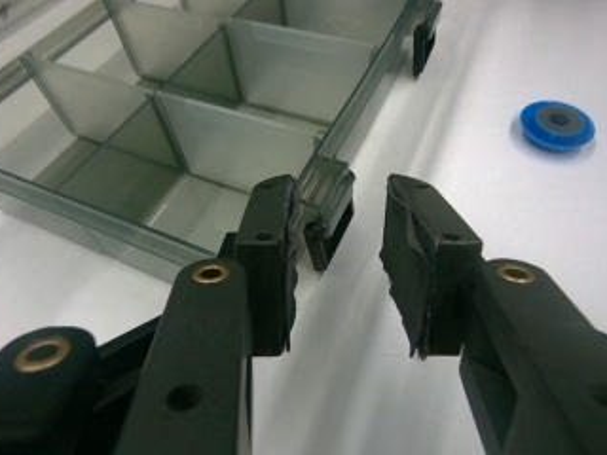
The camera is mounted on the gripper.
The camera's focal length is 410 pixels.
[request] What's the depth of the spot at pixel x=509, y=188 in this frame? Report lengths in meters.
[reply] 0.160 meters
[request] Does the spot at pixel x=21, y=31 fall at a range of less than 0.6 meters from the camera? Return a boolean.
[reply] True
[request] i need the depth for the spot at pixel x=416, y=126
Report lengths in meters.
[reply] 0.185 meters
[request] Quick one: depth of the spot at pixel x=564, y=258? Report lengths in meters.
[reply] 0.140 meters
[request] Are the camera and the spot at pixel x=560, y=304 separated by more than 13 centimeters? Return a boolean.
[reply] False
